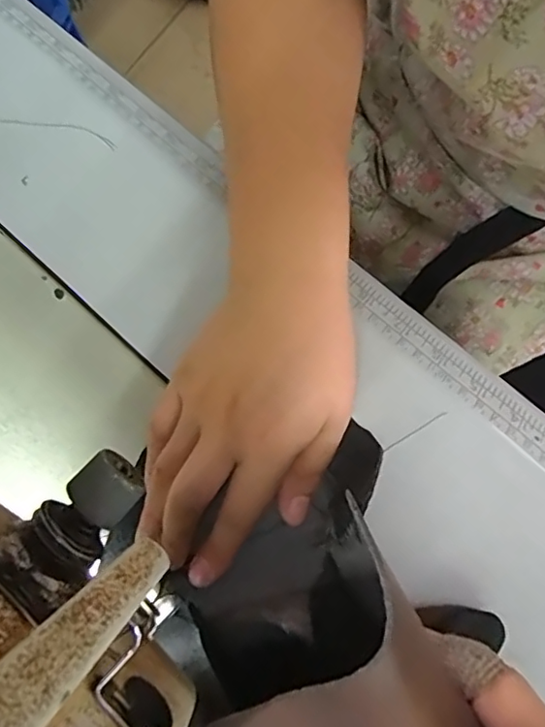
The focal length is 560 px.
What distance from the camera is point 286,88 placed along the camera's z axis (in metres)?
0.264

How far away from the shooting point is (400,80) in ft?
1.264

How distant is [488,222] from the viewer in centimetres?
39.9

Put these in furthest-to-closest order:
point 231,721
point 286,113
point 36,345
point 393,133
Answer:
point 393,133
point 36,345
point 286,113
point 231,721

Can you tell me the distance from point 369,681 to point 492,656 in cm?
7.1

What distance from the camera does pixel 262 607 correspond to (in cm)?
26.8

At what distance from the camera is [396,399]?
30.5cm

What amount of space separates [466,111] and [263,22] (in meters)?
0.120

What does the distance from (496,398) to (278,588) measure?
15.1 centimetres

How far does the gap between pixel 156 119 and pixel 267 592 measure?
0.899 ft

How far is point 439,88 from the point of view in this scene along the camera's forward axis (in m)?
0.332

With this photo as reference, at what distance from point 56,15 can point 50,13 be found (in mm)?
15

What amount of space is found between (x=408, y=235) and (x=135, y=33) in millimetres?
881

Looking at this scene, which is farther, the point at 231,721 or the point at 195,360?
the point at 195,360

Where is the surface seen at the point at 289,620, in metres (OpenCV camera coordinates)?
(0.006, 0.111, 0.257)

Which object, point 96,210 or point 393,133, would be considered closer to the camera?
point 96,210

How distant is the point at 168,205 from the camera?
0.317 meters

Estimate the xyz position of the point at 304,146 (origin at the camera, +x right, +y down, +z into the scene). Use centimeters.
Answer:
(1.5, -10.8, 26.9)

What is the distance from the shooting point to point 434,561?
0.964ft

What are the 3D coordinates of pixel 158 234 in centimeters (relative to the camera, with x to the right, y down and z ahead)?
(-6.6, -7.6, 31.5)

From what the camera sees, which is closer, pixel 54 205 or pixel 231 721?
pixel 231 721

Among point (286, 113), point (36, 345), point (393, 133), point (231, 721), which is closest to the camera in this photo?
point (231, 721)

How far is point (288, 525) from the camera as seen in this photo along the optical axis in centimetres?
28.5
